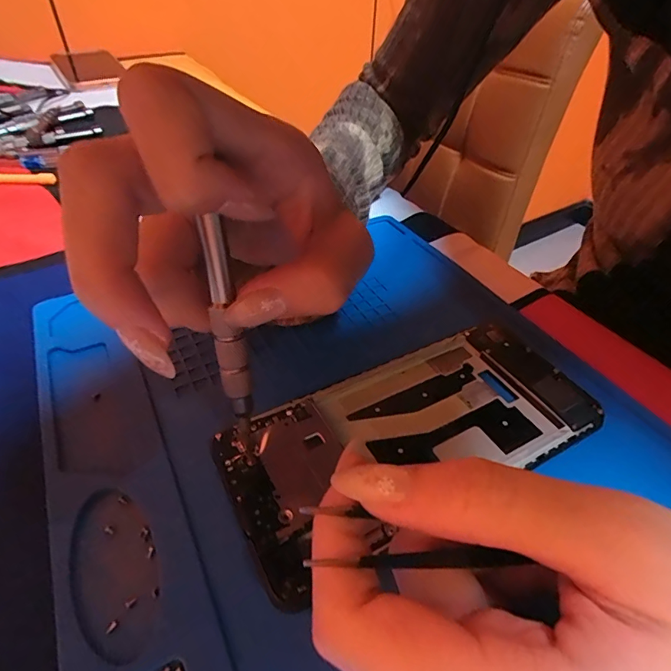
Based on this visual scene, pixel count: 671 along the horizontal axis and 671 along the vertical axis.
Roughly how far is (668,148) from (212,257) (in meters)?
0.228

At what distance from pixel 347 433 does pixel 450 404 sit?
4.8cm

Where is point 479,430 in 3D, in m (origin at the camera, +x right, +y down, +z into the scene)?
(0.059, 0.039, 0.181)

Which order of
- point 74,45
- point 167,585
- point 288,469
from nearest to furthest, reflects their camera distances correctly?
1. point 167,585
2. point 288,469
3. point 74,45

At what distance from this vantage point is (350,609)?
87 mm

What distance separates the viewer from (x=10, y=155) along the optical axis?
386 millimetres

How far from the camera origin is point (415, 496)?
0.097 meters

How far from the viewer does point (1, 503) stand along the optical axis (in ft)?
0.521

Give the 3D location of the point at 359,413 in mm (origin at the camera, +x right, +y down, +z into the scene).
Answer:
(10, 33, 187)

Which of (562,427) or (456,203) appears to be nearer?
(562,427)

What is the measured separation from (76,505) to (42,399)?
6.0 cm

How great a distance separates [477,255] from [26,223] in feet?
1.008

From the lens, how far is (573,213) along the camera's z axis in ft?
5.868

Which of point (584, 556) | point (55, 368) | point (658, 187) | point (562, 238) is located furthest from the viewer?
point (562, 238)

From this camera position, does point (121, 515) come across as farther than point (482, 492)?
Yes

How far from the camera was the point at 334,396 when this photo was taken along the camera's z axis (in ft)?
0.632

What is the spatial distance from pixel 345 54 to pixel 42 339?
942mm

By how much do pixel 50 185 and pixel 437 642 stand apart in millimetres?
403

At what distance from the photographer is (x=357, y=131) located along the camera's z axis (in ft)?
0.929

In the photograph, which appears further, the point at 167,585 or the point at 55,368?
the point at 55,368

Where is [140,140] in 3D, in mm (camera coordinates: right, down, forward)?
(-43, -43, 98)

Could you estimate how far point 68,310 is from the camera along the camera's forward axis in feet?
0.776

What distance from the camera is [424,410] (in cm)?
18.9
